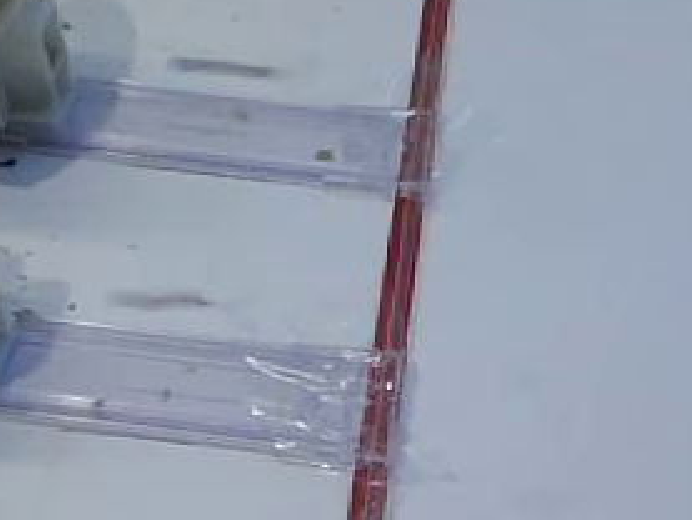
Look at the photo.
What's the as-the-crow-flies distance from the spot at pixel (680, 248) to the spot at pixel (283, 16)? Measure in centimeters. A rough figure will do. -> It comes to 18 cm.
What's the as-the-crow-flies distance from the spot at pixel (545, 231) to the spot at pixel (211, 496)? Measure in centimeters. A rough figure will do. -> It comes to 15 cm.
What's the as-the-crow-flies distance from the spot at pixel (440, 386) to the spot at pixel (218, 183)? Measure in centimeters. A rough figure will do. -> It comes to 11 cm.
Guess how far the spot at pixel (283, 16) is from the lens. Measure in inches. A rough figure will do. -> The depth is 19 in.
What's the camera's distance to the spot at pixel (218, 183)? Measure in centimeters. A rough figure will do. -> Estimated at 43 cm.
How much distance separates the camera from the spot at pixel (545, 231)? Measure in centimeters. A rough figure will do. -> Depth: 42 cm.
